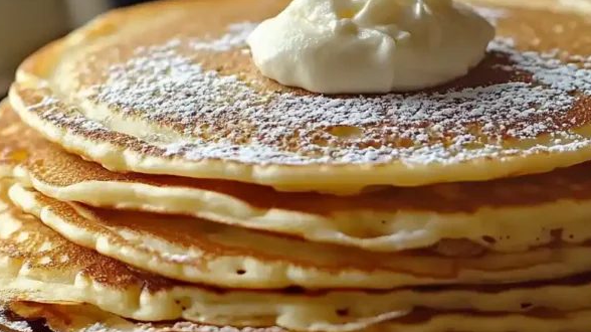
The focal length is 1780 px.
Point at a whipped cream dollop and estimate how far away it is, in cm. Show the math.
Pixel: (371, 35)
Opposite edges: (247, 44), (493, 27)
Size in pixels = √((493 − 247)² + (44 − 27)²) = 247 px
Actual size ≈ 5.8 cm
Depth = focal length × actual size ÷ size in pixels = 1780 × 5.8 ÷ 247 = 41.8 cm
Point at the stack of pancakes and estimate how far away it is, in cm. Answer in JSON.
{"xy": [356, 196], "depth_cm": 38.0}
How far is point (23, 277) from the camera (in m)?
0.396
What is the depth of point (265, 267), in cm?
37.4
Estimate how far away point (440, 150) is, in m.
0.382
